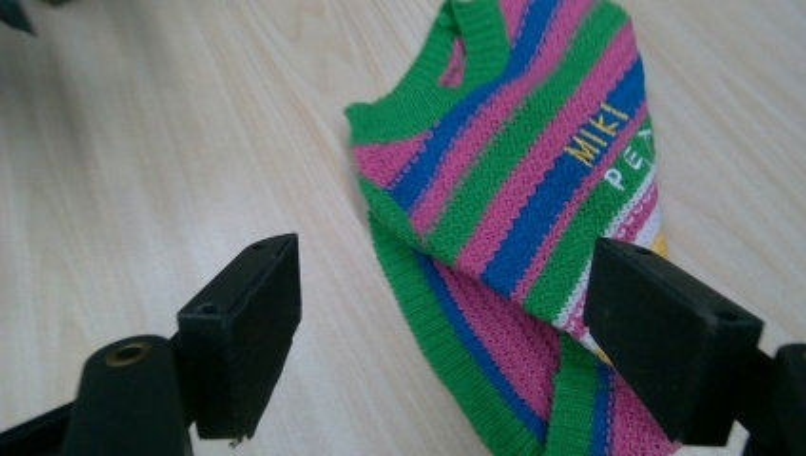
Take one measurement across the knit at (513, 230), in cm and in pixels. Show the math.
Physical span ≈ 12.6 cm
Edges: (375, 245), (659, 216)
Span in the image = √((659 - 375)² + (245 - 216)²) = 285 px
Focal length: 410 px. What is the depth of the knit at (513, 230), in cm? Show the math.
Depth = focal length · physical span / span in the image = 410 · 12.6 / 285 = 18.1 cm
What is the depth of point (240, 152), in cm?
22.5
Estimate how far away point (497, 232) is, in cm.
17.8
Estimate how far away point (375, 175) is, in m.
0.188
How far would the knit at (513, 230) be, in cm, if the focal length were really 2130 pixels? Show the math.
Depth = focal length · physical span / span in the image = 2130 · 12.6 / 285 = 94.2 cm
